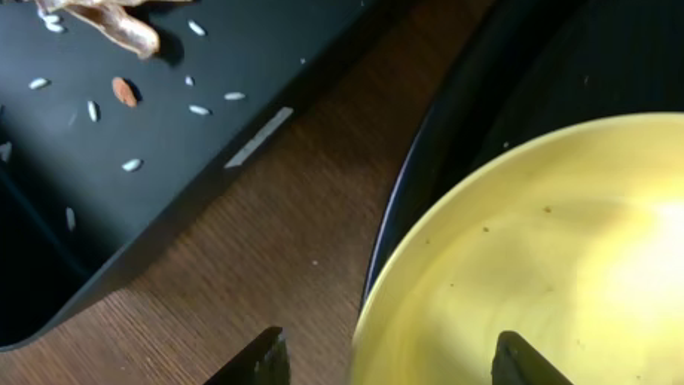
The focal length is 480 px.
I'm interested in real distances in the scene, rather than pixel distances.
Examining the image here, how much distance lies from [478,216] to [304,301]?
2.55 inches

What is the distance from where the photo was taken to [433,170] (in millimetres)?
128

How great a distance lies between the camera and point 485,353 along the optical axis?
5.29 inches

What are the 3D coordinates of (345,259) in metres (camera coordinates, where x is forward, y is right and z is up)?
(0.151, 0.001, -0.021)

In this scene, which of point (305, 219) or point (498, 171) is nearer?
point (498, 171)

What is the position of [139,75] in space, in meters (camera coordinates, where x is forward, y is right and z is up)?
(0.163, -0.066, 0.039)

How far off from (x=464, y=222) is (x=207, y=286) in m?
0.09

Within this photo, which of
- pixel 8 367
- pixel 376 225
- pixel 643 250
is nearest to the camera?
pixel 643 250

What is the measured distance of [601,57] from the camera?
0.13 metres

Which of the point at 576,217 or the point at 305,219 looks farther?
the point at 305,219

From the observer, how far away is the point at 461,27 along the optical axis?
0.14 metres

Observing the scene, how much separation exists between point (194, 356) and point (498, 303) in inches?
3.89

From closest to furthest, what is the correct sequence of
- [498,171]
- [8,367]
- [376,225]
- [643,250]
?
[498,171] < [643,250] < [376,225] < [8,367]

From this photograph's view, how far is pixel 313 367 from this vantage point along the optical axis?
0.15 meters

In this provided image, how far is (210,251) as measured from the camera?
0.527 feet

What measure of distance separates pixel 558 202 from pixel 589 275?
0.02 m

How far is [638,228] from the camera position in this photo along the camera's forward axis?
0.12m

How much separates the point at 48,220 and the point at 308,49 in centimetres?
10.6

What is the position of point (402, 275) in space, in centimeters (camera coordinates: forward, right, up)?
(10.5, 1.3, -1.8)

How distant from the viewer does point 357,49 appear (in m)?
0.14

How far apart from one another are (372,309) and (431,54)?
8.3 centimetres

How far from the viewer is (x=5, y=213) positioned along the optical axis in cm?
17.3

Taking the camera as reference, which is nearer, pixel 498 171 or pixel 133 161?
pixel 498 171
